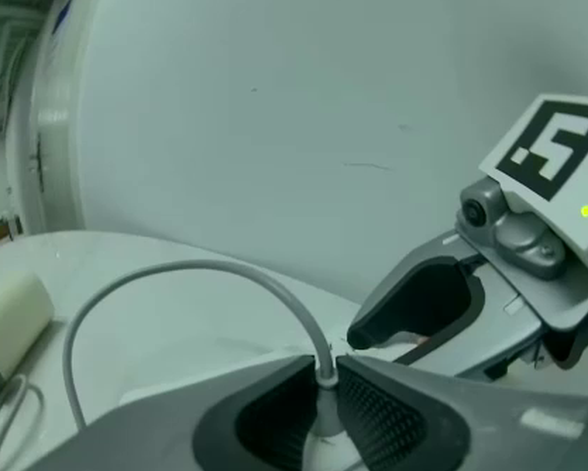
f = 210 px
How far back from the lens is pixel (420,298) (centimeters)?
~13.4 centimeters
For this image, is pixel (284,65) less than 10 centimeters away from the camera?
Nope
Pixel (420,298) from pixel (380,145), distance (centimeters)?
~17.6 centimeters
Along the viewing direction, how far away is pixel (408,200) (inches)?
~9.0 inches
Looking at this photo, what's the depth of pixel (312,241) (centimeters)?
~28.9 centimeters
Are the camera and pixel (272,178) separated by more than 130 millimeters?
Yep
